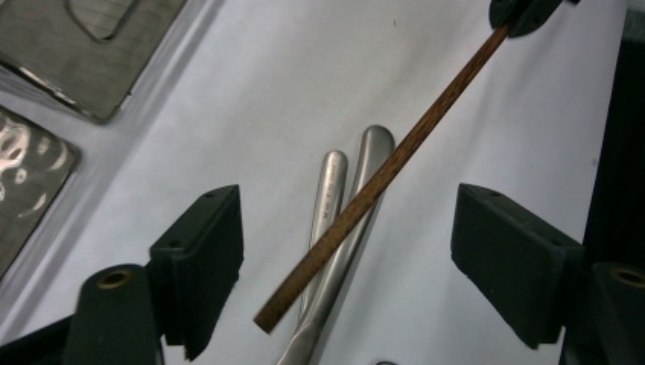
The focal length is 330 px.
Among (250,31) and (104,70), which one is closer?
(104,70)

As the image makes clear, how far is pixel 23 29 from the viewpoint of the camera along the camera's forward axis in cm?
13.5

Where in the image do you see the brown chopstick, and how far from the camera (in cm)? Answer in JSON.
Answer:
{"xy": [381, 174], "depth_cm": 11.7}

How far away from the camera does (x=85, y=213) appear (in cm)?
17.9

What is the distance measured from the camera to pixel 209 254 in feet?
0.242

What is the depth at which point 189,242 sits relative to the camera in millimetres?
68

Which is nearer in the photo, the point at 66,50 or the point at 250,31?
the point at 66,50

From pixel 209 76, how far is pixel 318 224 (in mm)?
114

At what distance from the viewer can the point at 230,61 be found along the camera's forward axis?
20.4cm

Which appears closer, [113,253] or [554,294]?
[554,294]

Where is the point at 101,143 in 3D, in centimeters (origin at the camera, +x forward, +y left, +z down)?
(19.1, 12.9, -2.3)

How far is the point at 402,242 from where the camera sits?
16.7 centimetres

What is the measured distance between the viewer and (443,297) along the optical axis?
0.518ft

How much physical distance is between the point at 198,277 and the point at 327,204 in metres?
0.108

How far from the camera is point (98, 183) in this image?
18.4cm

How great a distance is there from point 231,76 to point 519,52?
17.3 cm

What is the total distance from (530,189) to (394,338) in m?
0.103

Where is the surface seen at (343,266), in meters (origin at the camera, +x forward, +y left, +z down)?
(0.163, -0.010, 0.041)
